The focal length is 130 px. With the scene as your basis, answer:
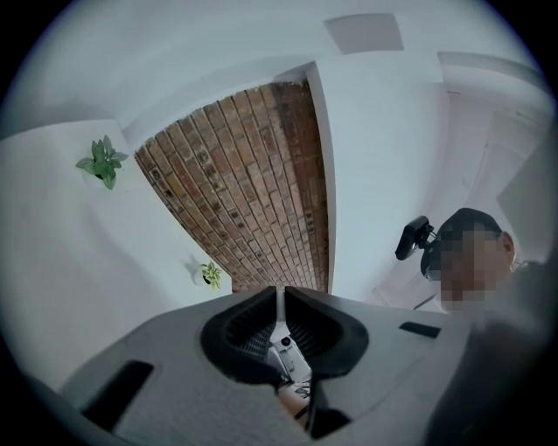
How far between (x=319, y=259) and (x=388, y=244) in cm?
88.8

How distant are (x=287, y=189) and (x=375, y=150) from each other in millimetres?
499

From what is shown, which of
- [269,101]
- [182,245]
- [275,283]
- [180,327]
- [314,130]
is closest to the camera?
[180,327]

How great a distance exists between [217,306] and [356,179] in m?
0.734

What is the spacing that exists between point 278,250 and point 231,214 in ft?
1.436

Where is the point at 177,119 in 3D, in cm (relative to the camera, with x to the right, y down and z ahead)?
(-39.1, -40.1, 35.6)

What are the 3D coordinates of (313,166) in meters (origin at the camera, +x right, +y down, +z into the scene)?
(0.183, -0.299, 0.655)

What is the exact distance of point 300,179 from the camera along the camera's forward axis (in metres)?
0.678

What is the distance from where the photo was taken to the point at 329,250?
1.059 meters

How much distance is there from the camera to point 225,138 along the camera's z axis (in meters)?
0.465

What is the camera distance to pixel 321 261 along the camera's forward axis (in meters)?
1.217

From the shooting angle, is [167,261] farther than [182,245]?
No

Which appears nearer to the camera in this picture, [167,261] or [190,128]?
[167,261]

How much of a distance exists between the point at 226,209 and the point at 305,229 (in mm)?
530

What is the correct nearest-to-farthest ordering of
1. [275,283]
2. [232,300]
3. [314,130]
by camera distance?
[232,300] < [314,130] < [275,283]

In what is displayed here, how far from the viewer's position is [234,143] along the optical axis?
48.9 cm

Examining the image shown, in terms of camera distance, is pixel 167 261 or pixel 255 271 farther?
pixel 255 271

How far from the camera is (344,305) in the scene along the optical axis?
0.213 feet

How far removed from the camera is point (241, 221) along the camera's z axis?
0.713 m

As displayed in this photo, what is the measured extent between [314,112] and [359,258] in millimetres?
1260

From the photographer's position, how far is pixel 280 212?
76.0cm

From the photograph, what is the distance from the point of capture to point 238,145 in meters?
0.497

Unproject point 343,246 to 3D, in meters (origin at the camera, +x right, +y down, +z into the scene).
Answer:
(0.479, 0.173, 0.920)
